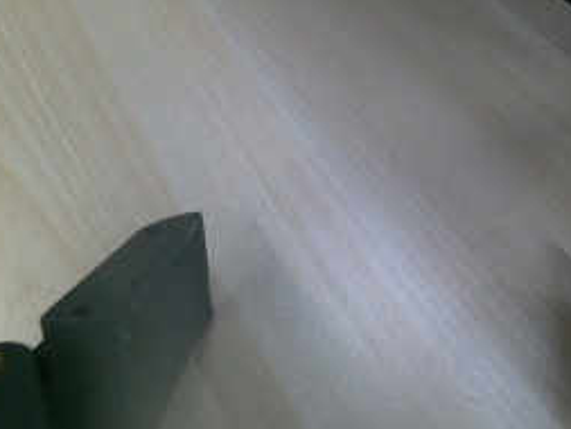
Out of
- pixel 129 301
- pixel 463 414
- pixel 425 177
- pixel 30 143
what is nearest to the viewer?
pixel 129 301

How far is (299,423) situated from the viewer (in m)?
0.093

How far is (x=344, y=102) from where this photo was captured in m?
0.128

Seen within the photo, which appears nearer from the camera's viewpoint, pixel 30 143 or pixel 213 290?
pixel 213 290

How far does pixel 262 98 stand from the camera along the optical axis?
133 mm

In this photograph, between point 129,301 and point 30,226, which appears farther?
point 30,226

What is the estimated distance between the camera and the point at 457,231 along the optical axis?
0.349 ft

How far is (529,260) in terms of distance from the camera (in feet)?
0.330

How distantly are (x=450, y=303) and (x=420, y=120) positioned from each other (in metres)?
0.049

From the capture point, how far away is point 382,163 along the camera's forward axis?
11.8 cm

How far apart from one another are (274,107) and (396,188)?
40 millimetres

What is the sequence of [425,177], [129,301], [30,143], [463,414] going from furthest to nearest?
[30,143] → [425,177] → [463,414] → [129,301]

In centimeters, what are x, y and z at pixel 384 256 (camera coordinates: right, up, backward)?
(2.2, -0.9, -10.6)

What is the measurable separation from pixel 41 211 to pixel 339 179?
0.071m

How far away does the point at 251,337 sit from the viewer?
10.2 cm

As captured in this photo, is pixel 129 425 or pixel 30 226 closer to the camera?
pixel 129 425

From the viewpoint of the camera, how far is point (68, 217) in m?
0.123

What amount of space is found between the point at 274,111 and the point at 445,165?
0.047 m

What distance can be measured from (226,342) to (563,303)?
0.229 ft

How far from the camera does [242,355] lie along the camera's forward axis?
0.101m

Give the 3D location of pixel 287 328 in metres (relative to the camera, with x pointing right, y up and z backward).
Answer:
(0.001, -0.023, -0.102)

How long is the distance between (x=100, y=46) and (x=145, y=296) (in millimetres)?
106

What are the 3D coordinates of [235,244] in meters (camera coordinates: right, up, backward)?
(-0.011, -0.007, -0.113)
